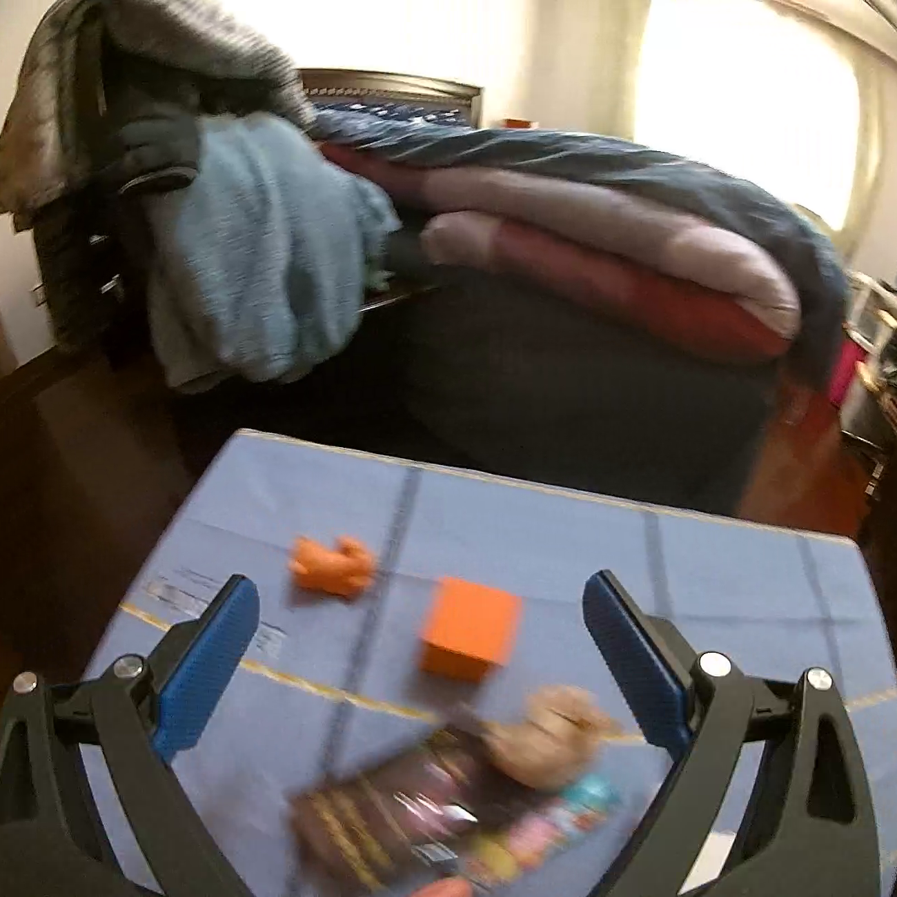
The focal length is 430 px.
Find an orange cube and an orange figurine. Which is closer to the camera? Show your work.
Orange cube: at (470, 631), depth ≈ 17.2 cm
Orange figurine: at (339, 571), depth ≈ 20.9 cm
Comparison: 17.2 < 20.9
Closer to the camera: orange cube
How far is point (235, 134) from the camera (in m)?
0.37
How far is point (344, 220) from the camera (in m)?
0.50
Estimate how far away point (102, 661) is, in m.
0.17
